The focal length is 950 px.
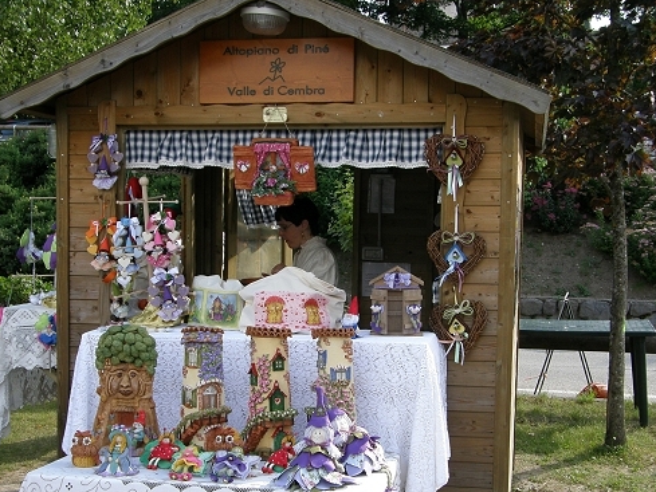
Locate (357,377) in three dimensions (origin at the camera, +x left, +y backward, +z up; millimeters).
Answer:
(-173, -5558, -770)

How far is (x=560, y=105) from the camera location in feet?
26.9

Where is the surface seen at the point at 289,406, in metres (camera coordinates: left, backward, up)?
(0.22, -5.27, -0.89)

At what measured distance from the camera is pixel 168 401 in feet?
18.8

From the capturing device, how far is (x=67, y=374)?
6331 millimetres

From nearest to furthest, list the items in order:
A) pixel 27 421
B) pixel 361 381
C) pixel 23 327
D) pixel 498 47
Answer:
pixel 361 381, pixel 23 327, pixel 498 47, pixel 27 421

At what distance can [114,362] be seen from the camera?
515 cm

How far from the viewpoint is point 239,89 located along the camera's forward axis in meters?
6.15

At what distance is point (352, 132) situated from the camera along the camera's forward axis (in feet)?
20.2

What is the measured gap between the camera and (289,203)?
6.14 meters

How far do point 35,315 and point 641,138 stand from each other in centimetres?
494

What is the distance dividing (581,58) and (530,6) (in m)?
0.90

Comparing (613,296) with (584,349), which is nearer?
(613,296)

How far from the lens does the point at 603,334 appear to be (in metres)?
9.98

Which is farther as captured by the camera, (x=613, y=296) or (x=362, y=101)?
(x=613, y=296)

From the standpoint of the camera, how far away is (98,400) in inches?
227

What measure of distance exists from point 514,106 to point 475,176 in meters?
0.48

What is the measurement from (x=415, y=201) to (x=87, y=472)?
523cm

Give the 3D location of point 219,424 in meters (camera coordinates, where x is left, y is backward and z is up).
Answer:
(0.59, -5.16, -0.97)

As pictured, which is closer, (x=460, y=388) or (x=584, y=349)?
(x=460, y=388)

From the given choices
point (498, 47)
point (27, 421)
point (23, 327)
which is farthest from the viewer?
point (27, 421)

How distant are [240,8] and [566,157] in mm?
3701

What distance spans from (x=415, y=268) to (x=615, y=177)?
2050 mm
